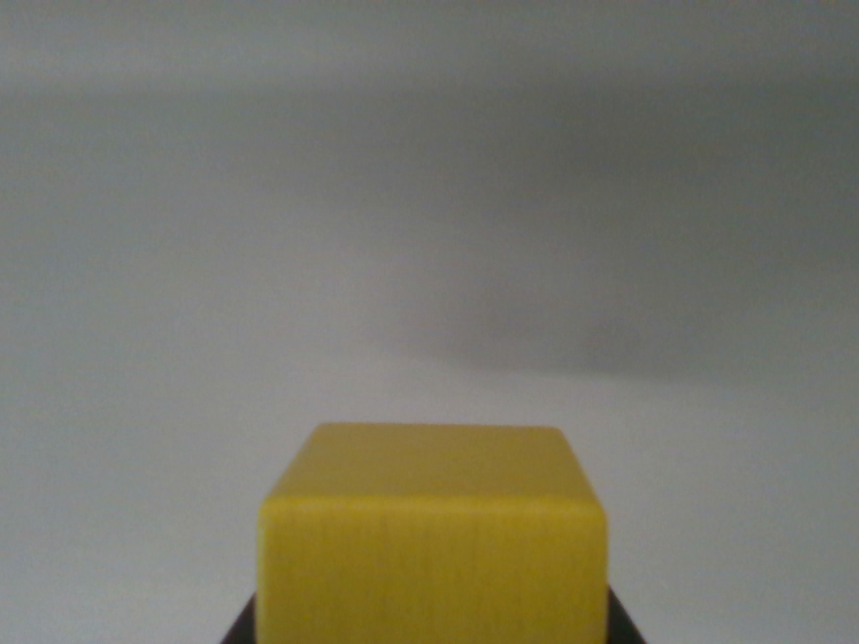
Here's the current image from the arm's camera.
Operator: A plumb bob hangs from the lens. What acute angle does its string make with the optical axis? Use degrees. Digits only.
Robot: 7
